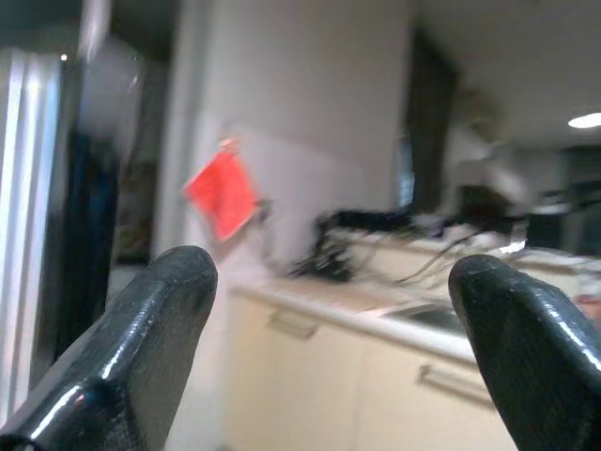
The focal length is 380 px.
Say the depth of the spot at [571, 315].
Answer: 6.7 cm or so.
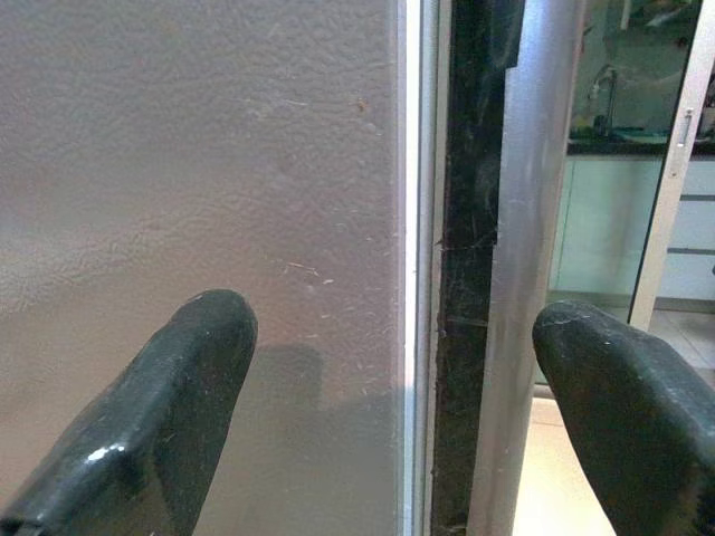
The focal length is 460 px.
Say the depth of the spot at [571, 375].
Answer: 8.7 cm or so.
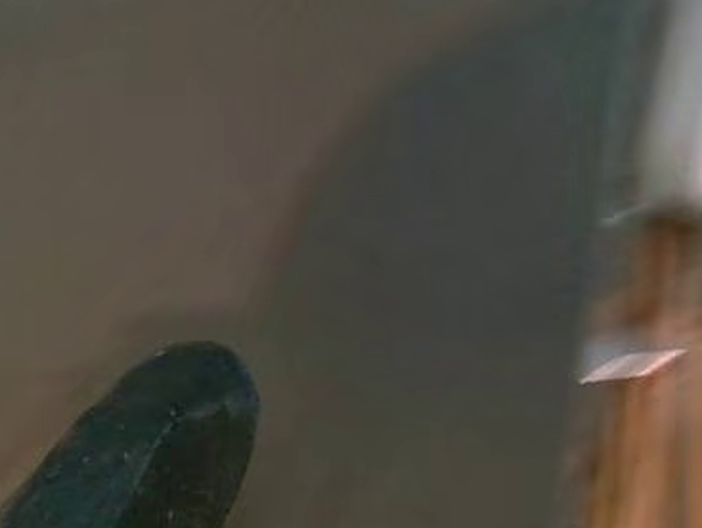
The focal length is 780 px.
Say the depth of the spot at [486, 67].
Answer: 15.6 cm or so.
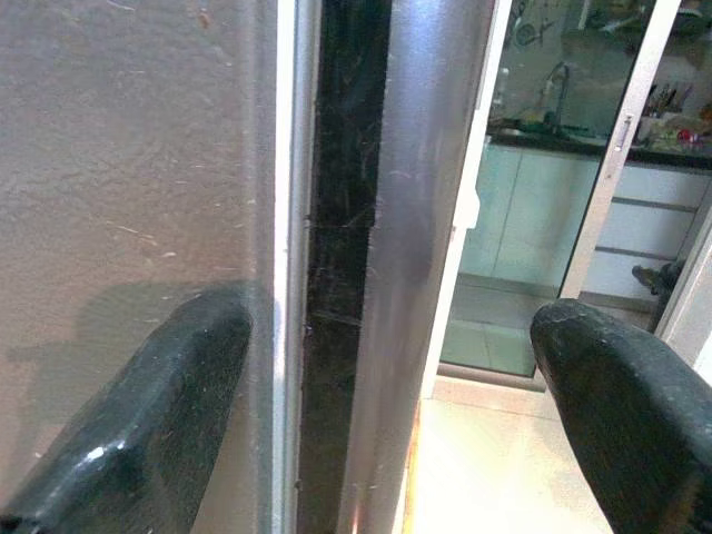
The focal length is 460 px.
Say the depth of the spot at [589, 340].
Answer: 8.1 cm or so.
